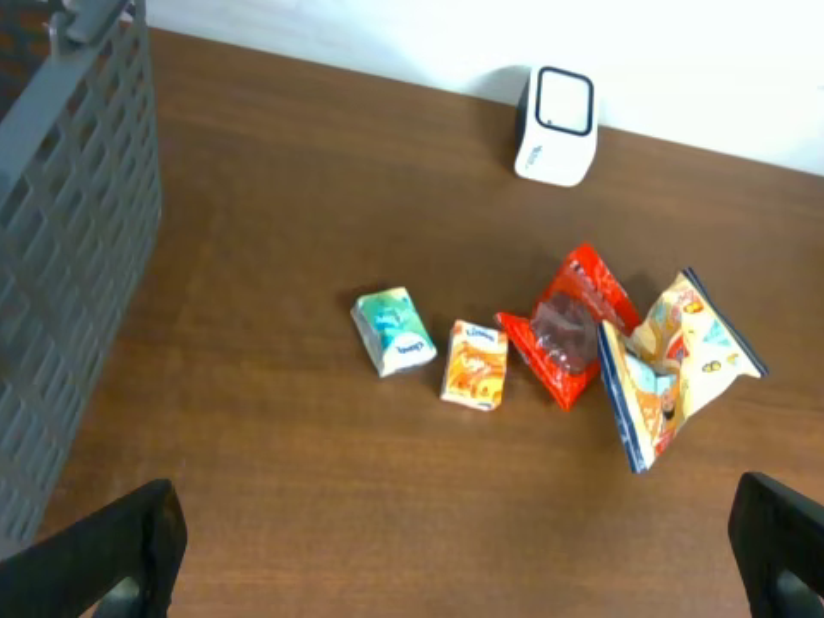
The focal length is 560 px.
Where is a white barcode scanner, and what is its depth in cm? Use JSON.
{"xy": [557, 105], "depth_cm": 65.8}
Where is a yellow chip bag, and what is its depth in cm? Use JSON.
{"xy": [672, 366], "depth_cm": 50.3}
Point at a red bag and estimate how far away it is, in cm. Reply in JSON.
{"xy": [584, 299], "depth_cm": 56.9}
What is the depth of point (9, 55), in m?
0.425
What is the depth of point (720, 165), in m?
0.810
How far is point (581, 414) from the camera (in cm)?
54.0
